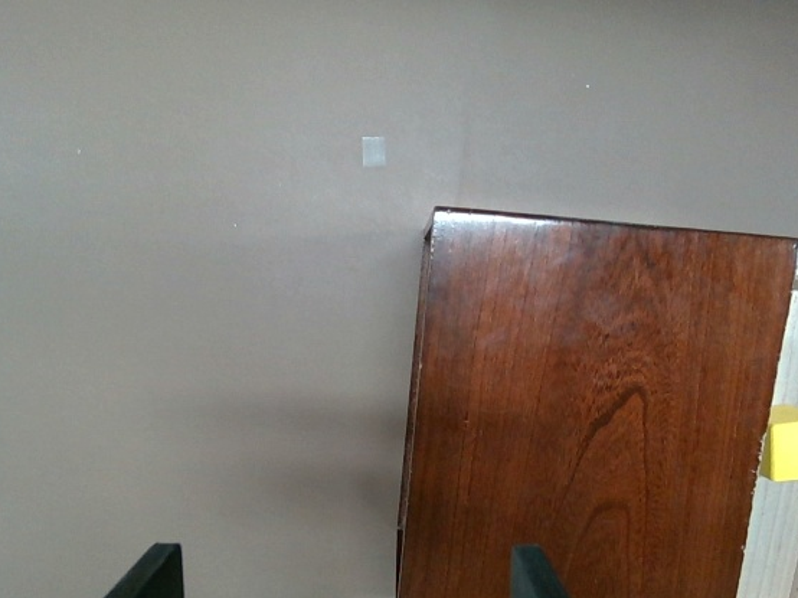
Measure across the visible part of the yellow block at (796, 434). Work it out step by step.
Actual size ≈ 5.9 cm
Edges: (796, 408), (796, 479)
Size in pixels = 479 - 408 = 71 px
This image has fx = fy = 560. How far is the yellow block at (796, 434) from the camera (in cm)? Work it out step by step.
Depth = focal length × actual size / size in pixels = 560 × 5.9 / 71 = 46.5 cm
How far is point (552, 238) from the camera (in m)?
0.39
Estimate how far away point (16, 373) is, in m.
0.62
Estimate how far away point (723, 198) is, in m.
0.58
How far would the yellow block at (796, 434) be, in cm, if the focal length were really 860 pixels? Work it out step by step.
Depth = focal length × actual size / size in pixels = 860 × 5.9 / 71 = 71.5 cm
